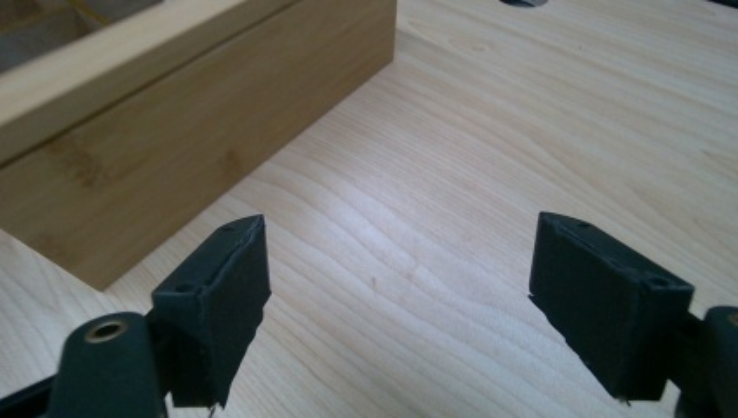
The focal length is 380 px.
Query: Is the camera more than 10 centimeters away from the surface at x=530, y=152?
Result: Yes.
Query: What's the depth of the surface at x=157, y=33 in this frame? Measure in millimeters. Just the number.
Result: 140
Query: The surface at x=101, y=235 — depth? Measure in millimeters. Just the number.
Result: 159
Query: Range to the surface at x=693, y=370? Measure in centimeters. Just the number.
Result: 6.1
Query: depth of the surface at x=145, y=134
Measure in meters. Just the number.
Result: 0.151
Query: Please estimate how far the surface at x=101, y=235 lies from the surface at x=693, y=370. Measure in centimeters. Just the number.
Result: 19.3
